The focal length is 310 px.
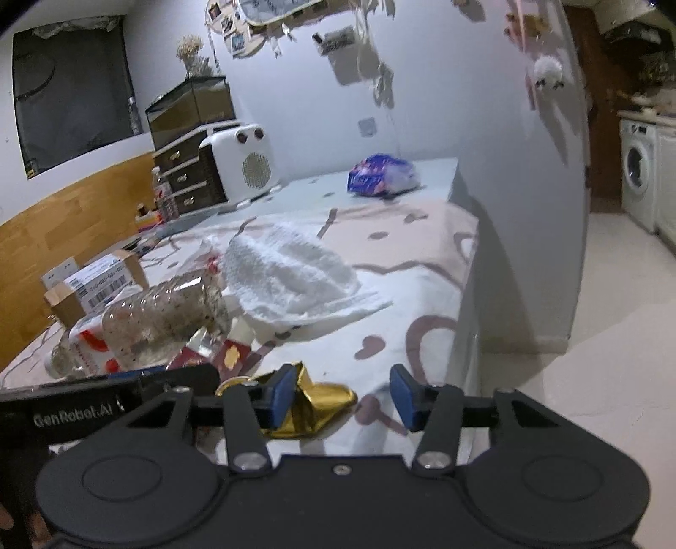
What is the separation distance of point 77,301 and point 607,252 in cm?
237.1

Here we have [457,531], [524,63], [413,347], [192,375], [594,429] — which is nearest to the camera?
[457,531]

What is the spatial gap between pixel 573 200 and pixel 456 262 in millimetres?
774

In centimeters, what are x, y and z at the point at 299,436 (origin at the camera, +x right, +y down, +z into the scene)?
(-2.2, 6.8, 13.7)

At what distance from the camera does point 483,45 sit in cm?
61.5

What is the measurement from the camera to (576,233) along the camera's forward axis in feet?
2.623

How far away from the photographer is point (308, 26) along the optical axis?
2.467 feet

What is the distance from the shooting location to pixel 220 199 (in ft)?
2.708

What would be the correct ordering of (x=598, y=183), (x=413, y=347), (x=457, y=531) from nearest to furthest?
(x=457, y=531)
(x=413, y=347)
(x=598, y=183)

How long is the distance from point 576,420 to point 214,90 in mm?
1705

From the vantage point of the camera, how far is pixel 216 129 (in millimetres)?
918

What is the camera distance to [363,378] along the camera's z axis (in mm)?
180

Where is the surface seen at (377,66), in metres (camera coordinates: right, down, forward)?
(0.100, -0.691, 0.771)

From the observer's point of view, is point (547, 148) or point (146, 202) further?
point (146, 202)

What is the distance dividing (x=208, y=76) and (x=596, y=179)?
3.163 meters

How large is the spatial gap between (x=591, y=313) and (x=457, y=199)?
1122mm

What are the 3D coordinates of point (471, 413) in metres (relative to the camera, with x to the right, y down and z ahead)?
(0.038, 0.036, 0.085)

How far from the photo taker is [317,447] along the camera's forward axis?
13.5 centimetres

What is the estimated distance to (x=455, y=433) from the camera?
6.6 cm

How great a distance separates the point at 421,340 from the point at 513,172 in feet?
2.765

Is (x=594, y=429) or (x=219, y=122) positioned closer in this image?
(x=594, y=429)

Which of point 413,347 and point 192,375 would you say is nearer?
point 192,375

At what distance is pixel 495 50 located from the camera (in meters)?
0.610
